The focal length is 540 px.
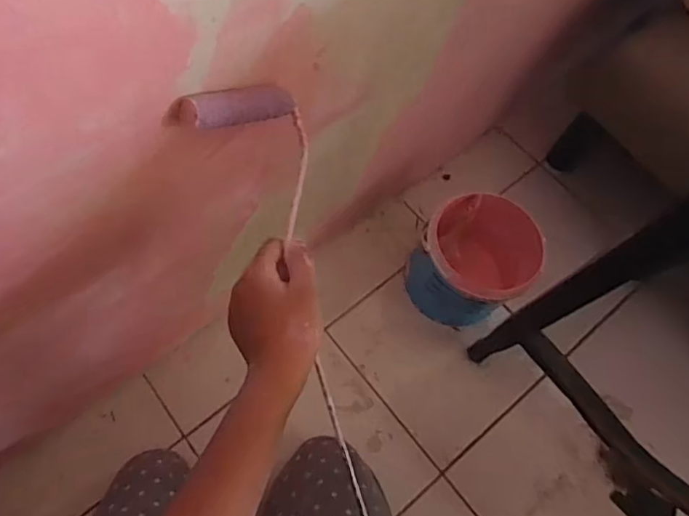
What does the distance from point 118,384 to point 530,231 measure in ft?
2.386

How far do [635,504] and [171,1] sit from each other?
41.66 inches

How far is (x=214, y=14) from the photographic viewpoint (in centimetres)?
37.0

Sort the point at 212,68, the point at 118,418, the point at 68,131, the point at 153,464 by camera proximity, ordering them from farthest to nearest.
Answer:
the point at 118,418
the point at 153,464
the point at 212,68
the point at 68,131

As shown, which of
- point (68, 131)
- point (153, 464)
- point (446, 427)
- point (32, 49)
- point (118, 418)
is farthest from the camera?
point (446, 427)

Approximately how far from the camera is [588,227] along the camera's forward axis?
3.885ft

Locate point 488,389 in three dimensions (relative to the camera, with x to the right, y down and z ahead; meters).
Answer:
(0.249, 0.231, 1.028)

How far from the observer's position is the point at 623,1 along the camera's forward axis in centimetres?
128.9

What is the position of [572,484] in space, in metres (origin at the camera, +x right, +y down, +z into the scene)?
(0.372, 0.375, 0.992)

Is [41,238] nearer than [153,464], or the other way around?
[41,238]

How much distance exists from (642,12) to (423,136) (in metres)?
0.624

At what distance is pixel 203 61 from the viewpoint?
0.397 metres

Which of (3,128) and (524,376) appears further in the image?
(524,376)

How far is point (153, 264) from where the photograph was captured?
2.050 feet

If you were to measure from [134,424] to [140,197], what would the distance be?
57.2 centimetres

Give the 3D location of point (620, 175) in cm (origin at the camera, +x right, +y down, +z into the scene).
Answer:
(50.6, -15.8, 108.1)

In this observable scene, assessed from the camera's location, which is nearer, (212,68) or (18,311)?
(212,68)

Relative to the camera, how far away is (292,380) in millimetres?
435

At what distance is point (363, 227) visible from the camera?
44.80 inches

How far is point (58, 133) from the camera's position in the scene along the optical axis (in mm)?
343

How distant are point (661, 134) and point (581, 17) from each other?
34.6cm

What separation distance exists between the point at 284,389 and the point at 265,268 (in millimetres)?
98

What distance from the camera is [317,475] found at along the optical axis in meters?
0.768
